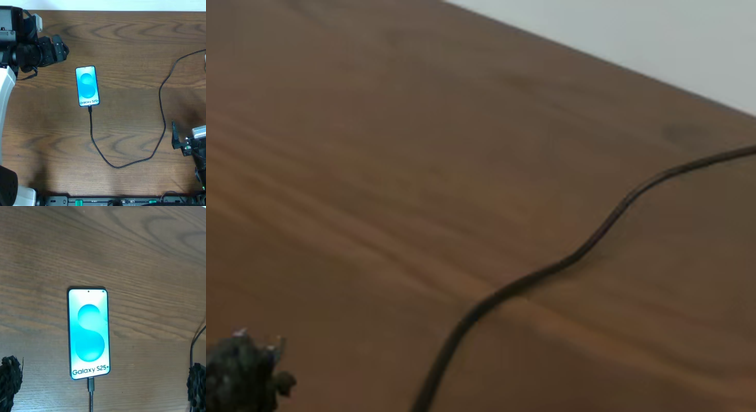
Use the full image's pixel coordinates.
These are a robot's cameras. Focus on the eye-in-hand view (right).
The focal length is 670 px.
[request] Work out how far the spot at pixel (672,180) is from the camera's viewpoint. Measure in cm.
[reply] Around 46 centimeters.
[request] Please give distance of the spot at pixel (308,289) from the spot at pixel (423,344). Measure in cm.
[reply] Estimated: 6 centimeters.
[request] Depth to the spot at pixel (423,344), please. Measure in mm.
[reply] Close to 312 millimeters.
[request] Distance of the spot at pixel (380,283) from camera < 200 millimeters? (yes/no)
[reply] no
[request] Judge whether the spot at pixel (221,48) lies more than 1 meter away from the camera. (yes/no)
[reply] no
